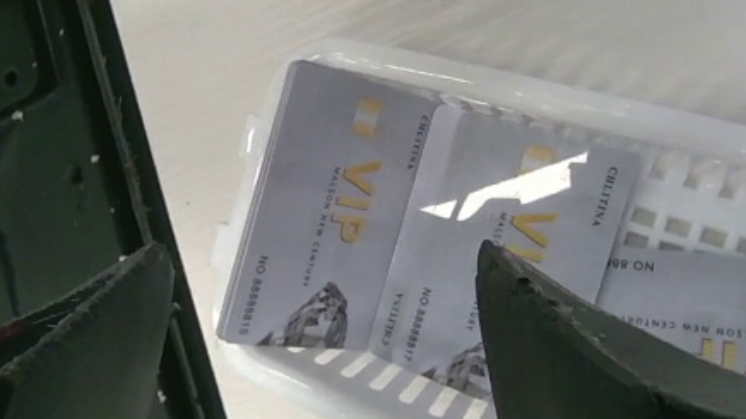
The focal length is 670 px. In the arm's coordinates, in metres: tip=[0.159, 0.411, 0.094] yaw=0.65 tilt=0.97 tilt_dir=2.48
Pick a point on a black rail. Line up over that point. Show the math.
Black rail: pixel (52, 147)
Where the gripper would land: (405, 242)
Gap right in the picture ≈ -0.153 m
Gap up in the picture ≈ 0.035 m
Picture right, in the arm's axes = (cos(yaw), sin(yaw)) = (cos(0.65), sin(0.65)) = (0.796, 0.605)
Picture up, in the arm's axes = (-sin(yaw), cos(yaw)) = (-0.605, 0.796)
Move = gap right * picture right + gap up * picture up = -0.153 * (0.796, 0.605) + 0.035 * (-0.605, 0.796) = (-0.143, -0.065) m
Goal = tip + move = (0.159, 0.411) + (-0.143, -0.065) = (0.016, 0.346) m
Distance to move = sqrt((-0.143)^2 + (-0.065)^2) = 0.157 m
Already lined up (within 0.02 m)? 0.157 >= 0.02, so no
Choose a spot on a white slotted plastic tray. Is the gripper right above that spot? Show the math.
White slotted plastic tray: pixel (375, 375)
Where the gripper would land: (405, 242)
Gap right in the picture ≈ -0.007 m
Gap up in the picture ≈ -0.041 m
Picture right, in the arm's axes = (cos(yaw), sin(yaw)) = (cos(0.65), sin(0.65)) = (0.796, 0.605)
Picture up, in the arm's axes = (-sin(yaw), cos(yaw)) = (-0.605, 0.796)
Move = gap right * picture right + gap up * picture up = -0.007 * (0.796, 0.605) + (-0.041) * (-0.605, 0.796) = (0.019, -0.037) m
Goal = tip + move = (0.159, 0.411) + (0.019, -0.037) = (0.178, 0.374) m
Distance to move = sqrt(0.019^2 + (-0.037)^2) = 0.042 m
Lined up (within 0.02 m)? 0.042 >= 0.02, so no
